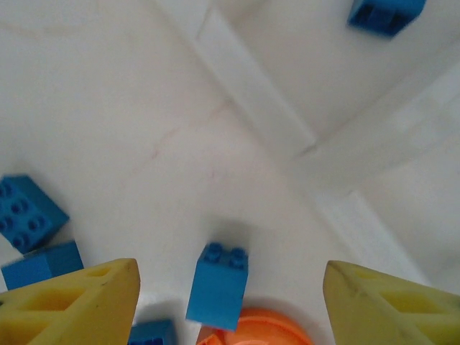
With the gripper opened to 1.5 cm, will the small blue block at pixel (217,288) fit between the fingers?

Nope

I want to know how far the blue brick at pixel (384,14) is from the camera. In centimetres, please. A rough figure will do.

Somewhere near 17 cm.

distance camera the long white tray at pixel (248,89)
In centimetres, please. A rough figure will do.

Estimated at 16 cm.

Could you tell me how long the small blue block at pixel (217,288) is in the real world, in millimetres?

It's about 47 mm long.

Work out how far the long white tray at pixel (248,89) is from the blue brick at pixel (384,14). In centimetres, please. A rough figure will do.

Roughly 10 cm in a straight line.

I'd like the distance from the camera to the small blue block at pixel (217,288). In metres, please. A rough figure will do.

Looks like 0.17 m.

